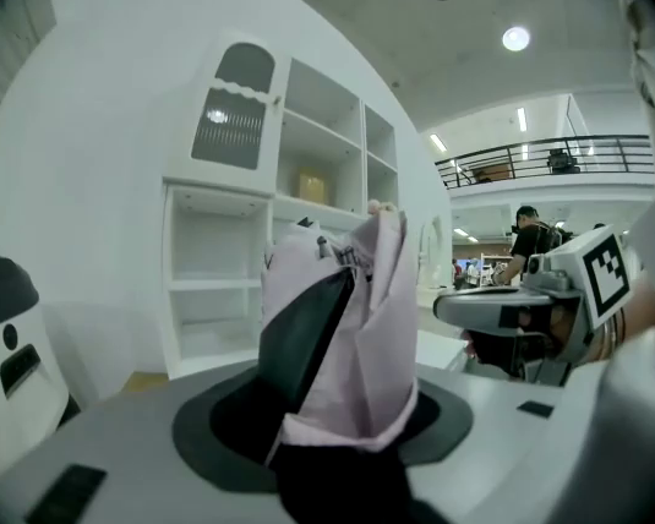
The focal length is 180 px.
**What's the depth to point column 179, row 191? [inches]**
14 in

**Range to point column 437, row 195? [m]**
1.99 m

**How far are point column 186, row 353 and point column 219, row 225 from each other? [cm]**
46 cm

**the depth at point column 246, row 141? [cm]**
44 cm

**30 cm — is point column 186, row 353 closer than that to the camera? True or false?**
False

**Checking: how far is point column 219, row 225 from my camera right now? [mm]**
619 mm

